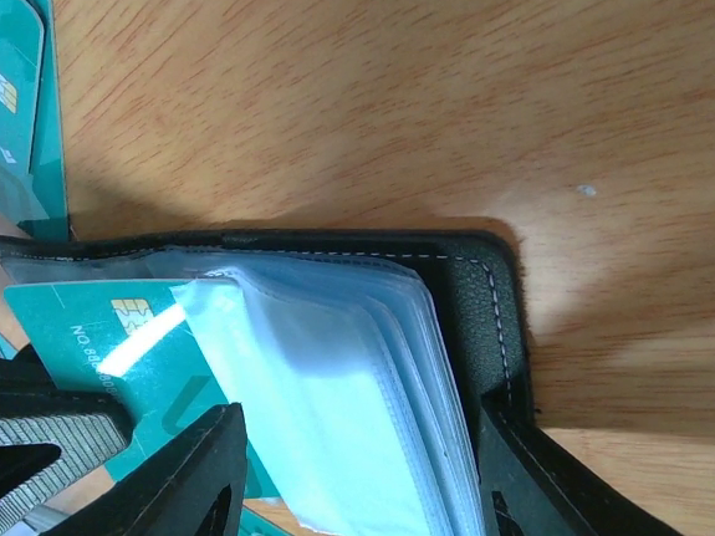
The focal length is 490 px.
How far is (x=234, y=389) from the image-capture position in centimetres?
11.2

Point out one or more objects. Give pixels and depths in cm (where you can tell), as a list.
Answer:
- table [399, 73]: 6.5 cm
- card holder [493, 291]: 7.8 cm
- clear sleeves [337, 384]
- teal card [82, 335]: 11.3 cm

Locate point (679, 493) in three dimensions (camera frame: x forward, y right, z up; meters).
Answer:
(0.089, 0.058, -0.041)

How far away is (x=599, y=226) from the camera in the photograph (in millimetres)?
65

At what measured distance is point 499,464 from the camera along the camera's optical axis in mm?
86

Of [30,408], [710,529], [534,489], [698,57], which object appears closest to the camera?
[698,57]

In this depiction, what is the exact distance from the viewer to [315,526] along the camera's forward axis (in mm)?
134

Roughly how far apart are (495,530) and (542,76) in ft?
0.254

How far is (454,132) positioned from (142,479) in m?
0.063

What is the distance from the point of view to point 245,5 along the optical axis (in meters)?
0.069

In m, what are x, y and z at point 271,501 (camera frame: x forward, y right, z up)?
(0.192, -0.034, -0.091)

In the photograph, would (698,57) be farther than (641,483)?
No

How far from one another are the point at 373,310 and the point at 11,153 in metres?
0.103

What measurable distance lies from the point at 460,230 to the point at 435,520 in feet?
0.207

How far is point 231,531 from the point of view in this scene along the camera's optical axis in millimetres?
92

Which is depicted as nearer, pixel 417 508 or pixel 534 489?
pixel 534 489

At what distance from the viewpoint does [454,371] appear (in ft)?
0.288

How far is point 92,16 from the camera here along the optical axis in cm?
8.3
